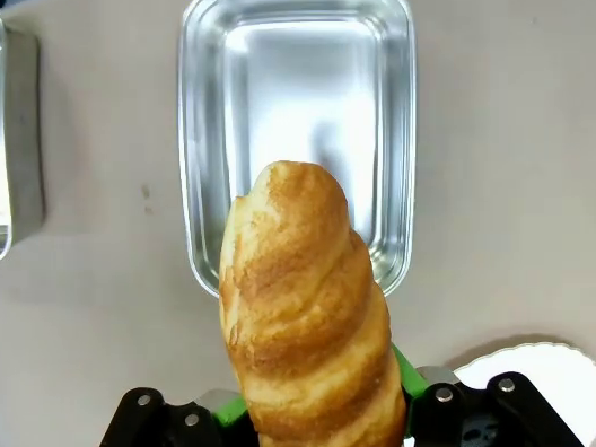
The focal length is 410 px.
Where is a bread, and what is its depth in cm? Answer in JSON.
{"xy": [305, 317], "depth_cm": 9.6}
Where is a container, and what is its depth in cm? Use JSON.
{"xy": [298, 67], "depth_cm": 25.3}
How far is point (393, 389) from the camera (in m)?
0.104
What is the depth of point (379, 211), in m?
0.272
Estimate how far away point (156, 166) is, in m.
0.276
